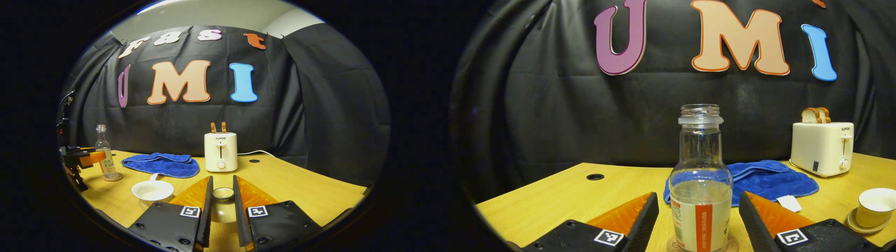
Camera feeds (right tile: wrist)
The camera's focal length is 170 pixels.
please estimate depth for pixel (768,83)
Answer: Approx. 459 mm.
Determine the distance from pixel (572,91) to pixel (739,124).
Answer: Approx. 580 mm.
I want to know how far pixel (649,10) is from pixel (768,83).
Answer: Approx. 495 mm.
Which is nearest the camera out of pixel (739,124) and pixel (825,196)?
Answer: Pixel (825,196).
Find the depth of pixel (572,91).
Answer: Approx. 523 mm.
